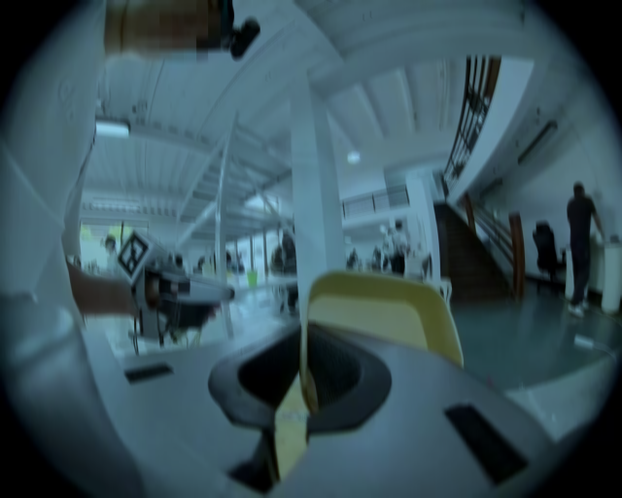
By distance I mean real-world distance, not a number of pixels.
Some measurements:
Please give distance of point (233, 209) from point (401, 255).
3.515 m

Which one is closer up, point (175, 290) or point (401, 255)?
point (175, 290)

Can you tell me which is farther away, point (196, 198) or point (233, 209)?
point (196, 198)

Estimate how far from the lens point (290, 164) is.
1.041 m

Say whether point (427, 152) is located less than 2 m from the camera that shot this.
nope

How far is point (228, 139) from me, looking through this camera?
0.602 m

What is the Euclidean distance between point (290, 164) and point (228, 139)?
0.522 m

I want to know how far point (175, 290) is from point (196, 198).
1.678 m

